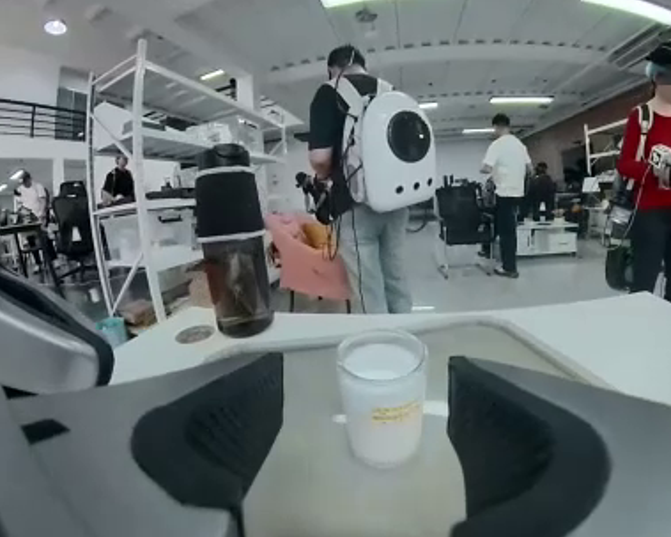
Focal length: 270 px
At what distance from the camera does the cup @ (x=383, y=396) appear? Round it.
0.14 m
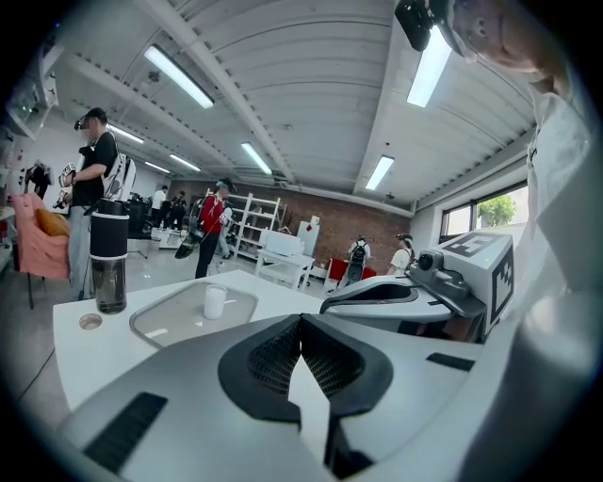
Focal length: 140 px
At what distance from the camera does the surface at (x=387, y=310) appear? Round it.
0.10 m
